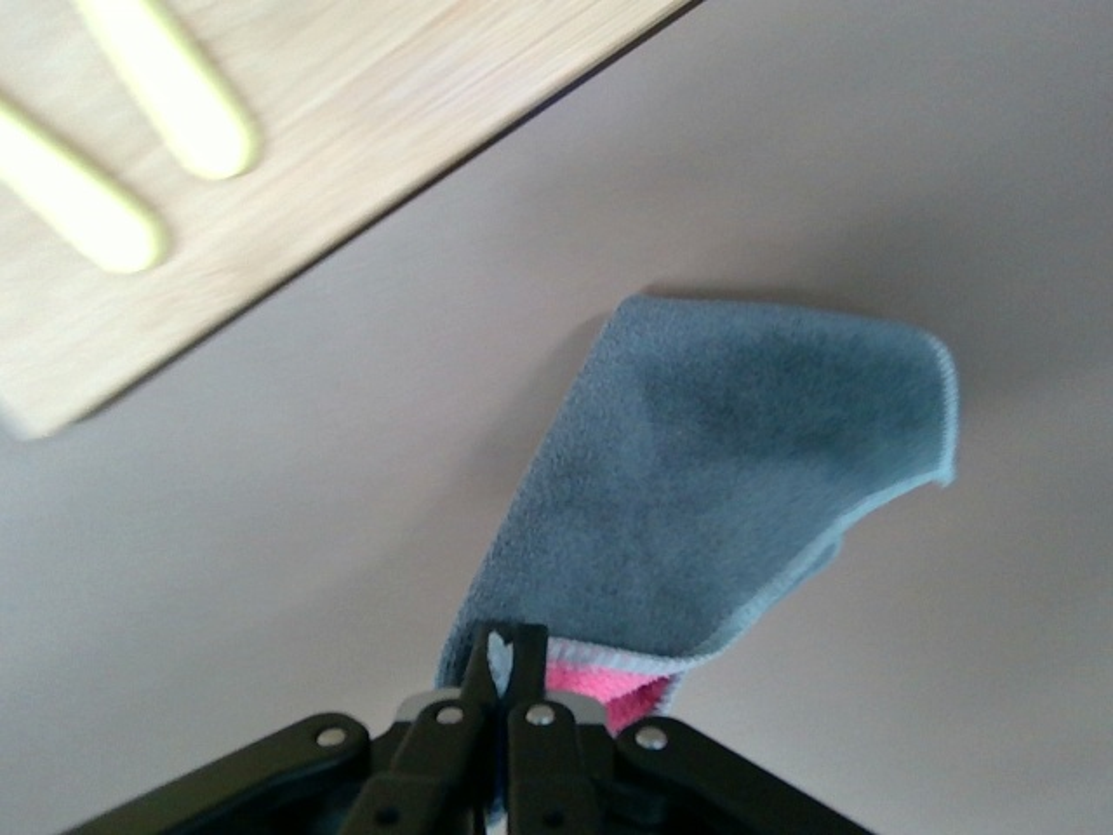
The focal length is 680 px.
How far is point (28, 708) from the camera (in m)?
0.31
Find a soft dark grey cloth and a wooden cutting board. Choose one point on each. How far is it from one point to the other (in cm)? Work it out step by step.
Soft dark grey cloth: at (727, 434), depth ≈ 23.6 cm
Wooden cutting board: at (373, 94), depth ≈ 21.0 cm
Difference in the image plane ≈ 15.9 cm
Depth difference = 23.6 - 21.0 = 2.6 cm
Straight-line distance = sqrt(difference in the image plane^2 + depth difference^2) = sqrt(15.9^2 + 2.6^2) = 16.1 cm
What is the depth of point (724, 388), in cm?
23.3
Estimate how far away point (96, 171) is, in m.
0.22
